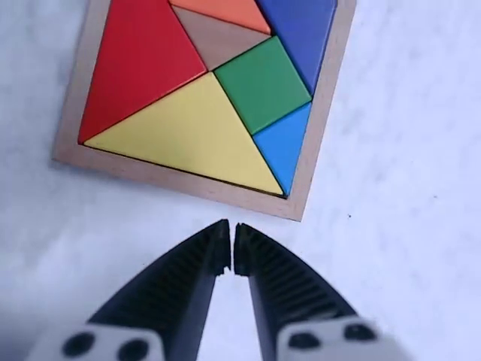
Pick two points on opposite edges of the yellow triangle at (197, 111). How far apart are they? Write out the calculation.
Real span ≈ 4.9 cm
Endpoints: (183, 170), (207, 74)
Span in the image = sqrt((207 - 183)^2 + (170 - 74)^2) = 99 px
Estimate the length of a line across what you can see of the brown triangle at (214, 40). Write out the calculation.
Real span ≈ 2.3 cm
Endpoints: (207, 66), (221, 20)
Span in the image = sqrt((221 - 207)^2 + (66 - 20)^2) = 48 px
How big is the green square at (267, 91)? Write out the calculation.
Real span ≈ 3.6 cm
Endpoints: (244, 53), (282, 116)
Span in the image = sqrt((282 - 244)^2 + (116 - 53)^2) = 74 px
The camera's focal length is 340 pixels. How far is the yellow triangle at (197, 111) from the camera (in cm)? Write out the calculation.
Depth = focal length * real span / span in the image = 340 * 4.9 / 99 = 16.8 cm
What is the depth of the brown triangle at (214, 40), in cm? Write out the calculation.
Depth = focal length * real span / span in the image = 340 * 2.3 / 48 = 16.3 cm
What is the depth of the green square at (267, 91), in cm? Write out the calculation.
Depth = focal length * real span / span in the image = 340 * 3.6 / 74 = 16.5 cm
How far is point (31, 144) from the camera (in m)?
0.171
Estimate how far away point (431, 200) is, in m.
0.187
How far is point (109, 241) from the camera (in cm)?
18.0
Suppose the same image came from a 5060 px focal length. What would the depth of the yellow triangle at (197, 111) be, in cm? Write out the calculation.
Depth = focal length * real span / span in the image = 5060 * 4.9 / 99 = 250.4 cm
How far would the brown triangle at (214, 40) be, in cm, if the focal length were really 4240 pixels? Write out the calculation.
Depth = focal length * real span / span in the image = 4240 * 2.3 / 48 = 203.2 cm
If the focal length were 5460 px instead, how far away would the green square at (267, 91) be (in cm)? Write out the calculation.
Depth = focal length * real span / span in the image = 5460 * 3.6 / 74 = 265.6 cm
